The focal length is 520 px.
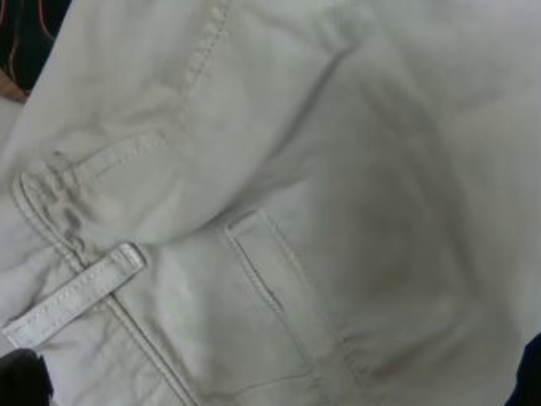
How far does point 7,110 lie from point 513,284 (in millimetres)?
248

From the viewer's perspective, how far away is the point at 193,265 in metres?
0.218

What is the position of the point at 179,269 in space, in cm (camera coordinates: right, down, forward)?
(-3.8, 2.8, 21.8)

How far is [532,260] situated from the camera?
20.0cm

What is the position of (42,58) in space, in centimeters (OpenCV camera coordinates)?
(-11.5, -7.3, 26.2)

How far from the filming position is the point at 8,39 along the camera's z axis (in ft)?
0.868

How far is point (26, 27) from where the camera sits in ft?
0.866

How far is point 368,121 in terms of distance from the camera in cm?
21.8

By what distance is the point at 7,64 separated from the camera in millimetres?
264

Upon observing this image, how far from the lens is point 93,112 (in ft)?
0.705

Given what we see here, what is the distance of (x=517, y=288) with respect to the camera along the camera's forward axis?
0.201 meters

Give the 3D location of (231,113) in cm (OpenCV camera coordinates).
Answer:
(-1.6, -3.6, 20.9)

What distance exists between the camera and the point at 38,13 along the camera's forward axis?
26.3 centimetres
